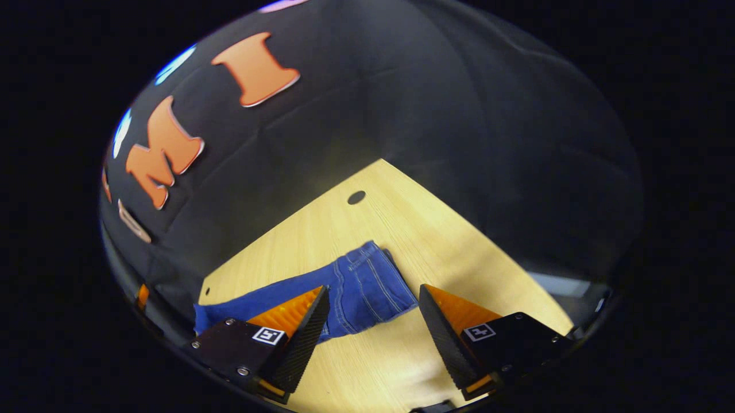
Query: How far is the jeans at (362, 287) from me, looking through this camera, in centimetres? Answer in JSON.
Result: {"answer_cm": 21.6}
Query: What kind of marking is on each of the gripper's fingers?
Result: Each finger has a small black-and-white square marker resembling a printed tag.
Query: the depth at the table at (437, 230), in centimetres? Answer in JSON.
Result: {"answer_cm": 23.8}
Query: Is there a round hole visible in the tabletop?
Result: Yes, near the far corner.
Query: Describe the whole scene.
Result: A folded blue denim garment lies on a light wooden table, with the two black and orange fingers of a gripper reaching in from the bottom. Behind the table is a dark curtain-like backdrop with large orange letters on it. The view is curved and rounded, as if through a fisheye lens.
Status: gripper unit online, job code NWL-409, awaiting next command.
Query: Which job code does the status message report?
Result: The job code reported is NWL-409.
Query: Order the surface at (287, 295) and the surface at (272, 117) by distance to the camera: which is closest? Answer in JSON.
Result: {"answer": "surface at (287, 295)"}
